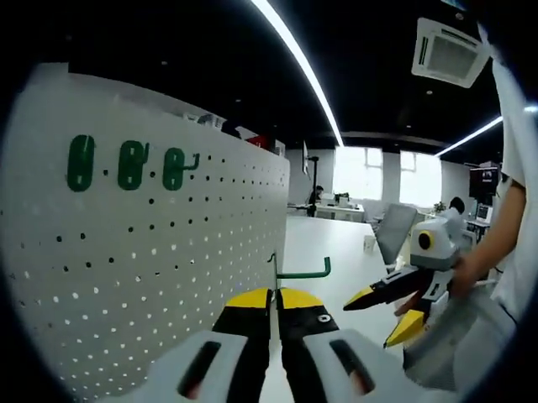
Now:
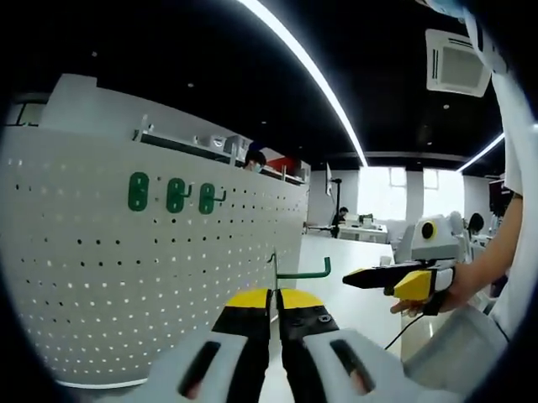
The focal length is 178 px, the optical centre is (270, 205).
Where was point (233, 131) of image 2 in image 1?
[205, 110]
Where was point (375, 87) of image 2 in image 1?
[357, 69]
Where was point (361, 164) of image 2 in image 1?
[337, 144]
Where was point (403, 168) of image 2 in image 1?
[379, 149]
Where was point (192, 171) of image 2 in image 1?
[156, 132]
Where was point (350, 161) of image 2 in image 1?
[325, 140]
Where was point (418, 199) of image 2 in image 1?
[394, 180]
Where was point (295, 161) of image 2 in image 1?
[269, 140]
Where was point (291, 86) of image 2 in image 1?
[269, 64]
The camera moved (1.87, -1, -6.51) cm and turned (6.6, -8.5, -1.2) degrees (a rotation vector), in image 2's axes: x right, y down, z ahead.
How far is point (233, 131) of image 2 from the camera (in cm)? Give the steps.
Same point in image 1: (205, 110)
Lens distortion: too large to triangulate
Depth ≈ 327.3 cm
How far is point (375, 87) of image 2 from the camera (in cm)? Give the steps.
Same point in image 1: (357, 69)
Lens distortion: too large to triangulate
Depth ≈ 189.5 cm
